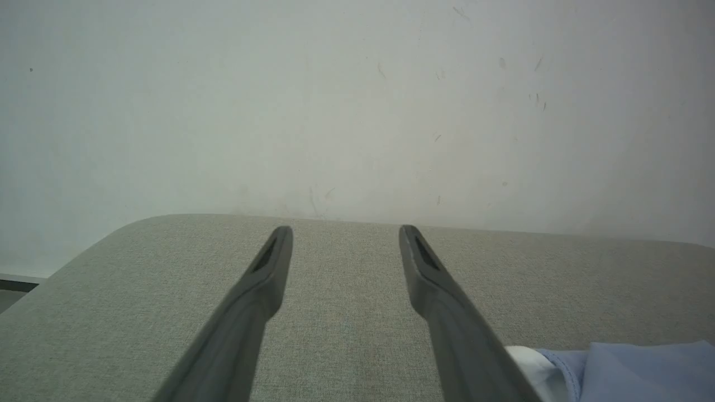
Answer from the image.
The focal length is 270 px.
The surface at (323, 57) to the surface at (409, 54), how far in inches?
5.7 in

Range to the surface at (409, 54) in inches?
17.9 in

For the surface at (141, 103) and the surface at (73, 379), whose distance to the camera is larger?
The surface at (141, 103)

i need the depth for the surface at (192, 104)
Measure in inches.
19.9 in

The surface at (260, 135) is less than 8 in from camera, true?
No

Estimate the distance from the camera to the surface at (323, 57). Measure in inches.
18.2 in

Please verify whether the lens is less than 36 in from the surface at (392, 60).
Yes

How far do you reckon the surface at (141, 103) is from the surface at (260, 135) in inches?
9.1 in

